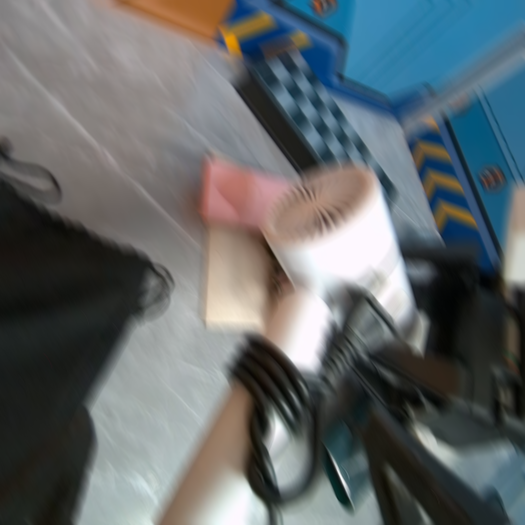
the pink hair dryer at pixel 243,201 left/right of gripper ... right
